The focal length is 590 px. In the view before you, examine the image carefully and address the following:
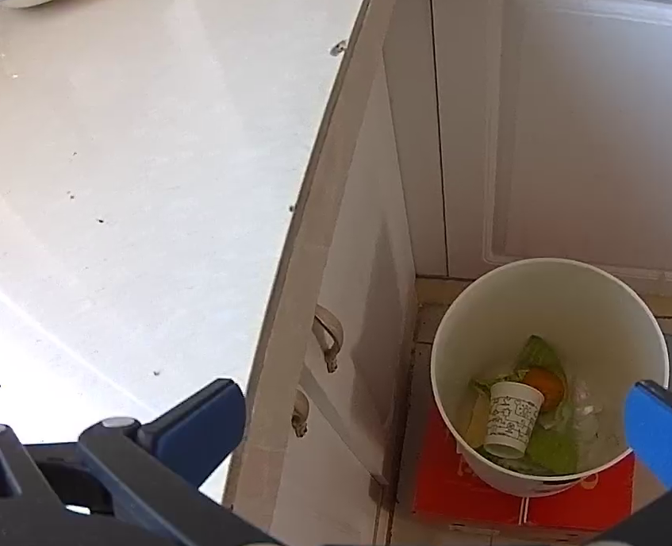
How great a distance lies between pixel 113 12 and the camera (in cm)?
37.6

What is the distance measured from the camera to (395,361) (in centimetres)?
86.6

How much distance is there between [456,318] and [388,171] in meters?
0.220

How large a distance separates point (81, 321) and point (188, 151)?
0.322 ft

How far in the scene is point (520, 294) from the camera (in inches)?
26.03

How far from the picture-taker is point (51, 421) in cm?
22.4

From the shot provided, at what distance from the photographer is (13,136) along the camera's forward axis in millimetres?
327

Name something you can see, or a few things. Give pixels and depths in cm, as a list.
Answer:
- counter (70, 155): 30.2 cm

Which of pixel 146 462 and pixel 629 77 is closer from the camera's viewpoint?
pixel 146 462

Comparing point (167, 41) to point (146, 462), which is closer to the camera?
point (146, 462)

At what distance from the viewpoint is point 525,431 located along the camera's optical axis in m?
0.694

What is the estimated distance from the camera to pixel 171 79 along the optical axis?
0.318 meters

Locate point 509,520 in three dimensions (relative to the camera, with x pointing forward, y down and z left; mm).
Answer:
(731, 340, -225)

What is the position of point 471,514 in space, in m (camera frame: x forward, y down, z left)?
(0.750, 0.334, -0.176)

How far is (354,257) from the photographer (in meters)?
0.582

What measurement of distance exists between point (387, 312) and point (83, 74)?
52.8cm

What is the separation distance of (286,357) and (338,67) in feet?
0.494

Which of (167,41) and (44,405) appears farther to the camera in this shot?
(167,41)
